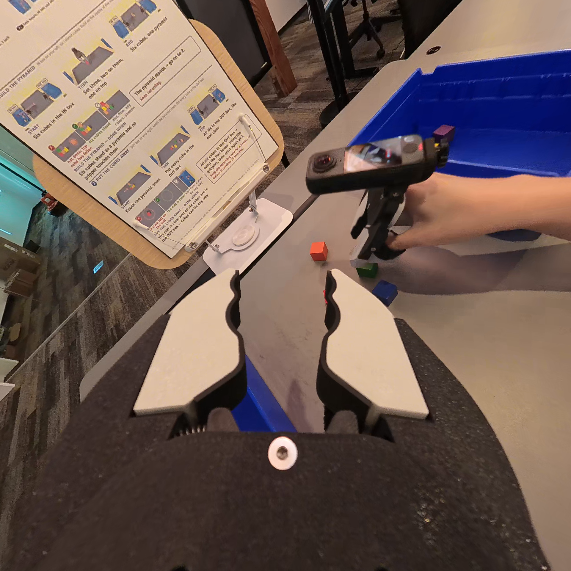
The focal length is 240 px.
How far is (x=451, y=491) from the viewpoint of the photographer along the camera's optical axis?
4.5 cm

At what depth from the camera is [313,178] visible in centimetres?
24.8

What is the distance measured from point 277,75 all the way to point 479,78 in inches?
114.05

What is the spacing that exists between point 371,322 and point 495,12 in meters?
1.060

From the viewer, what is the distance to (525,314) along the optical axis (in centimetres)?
28.3

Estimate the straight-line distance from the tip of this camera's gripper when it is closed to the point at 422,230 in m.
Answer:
0.202

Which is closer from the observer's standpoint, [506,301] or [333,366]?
[333,366]

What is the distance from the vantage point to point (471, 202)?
233mm

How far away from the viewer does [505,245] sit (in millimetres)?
328

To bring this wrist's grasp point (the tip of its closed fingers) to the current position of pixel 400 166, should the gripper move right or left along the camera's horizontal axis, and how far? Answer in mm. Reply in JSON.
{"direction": "right", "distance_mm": 106}

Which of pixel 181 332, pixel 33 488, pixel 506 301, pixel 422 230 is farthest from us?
pixel 33 488

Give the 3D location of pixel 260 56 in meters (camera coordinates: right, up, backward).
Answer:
(-0.087, 0.794, -0.829)

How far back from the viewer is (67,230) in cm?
428.2

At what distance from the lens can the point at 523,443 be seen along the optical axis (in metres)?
0.236

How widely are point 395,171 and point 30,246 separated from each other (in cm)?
650.3

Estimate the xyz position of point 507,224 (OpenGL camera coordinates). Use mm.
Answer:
(213, 59, -230)

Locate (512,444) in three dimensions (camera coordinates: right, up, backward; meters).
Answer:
(0.226, -0.158, -0.239)

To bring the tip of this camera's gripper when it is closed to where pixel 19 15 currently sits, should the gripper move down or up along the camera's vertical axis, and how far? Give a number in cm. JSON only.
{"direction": "up", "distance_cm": 33.1}

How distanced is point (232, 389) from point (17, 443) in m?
2.962

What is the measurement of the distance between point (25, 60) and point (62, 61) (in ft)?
0.130

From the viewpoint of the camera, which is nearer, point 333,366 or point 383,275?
point 333,366

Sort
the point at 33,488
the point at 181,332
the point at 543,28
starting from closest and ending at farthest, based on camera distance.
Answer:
1. the point at 181,332
2. the point at 543,28
3. the point at 33,488

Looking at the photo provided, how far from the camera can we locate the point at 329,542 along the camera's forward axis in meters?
0.039

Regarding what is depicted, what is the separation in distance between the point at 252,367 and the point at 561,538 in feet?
1.145

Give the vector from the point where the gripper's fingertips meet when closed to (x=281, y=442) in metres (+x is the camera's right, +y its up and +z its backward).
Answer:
(0.000, -0.042, 0.093)

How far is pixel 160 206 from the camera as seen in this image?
394mm

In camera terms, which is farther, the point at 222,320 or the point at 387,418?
the point at 222,320
